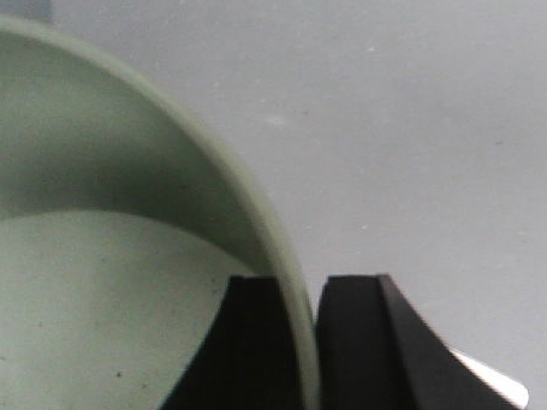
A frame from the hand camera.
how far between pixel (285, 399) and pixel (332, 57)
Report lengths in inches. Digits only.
5.7
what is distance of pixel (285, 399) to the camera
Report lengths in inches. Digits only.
3.2
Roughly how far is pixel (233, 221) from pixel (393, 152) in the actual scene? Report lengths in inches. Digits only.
2.4
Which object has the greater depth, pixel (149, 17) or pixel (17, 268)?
pixel (149, 17)
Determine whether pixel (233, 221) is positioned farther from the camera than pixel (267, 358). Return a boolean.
True
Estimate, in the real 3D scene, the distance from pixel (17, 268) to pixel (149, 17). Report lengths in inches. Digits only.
3.8
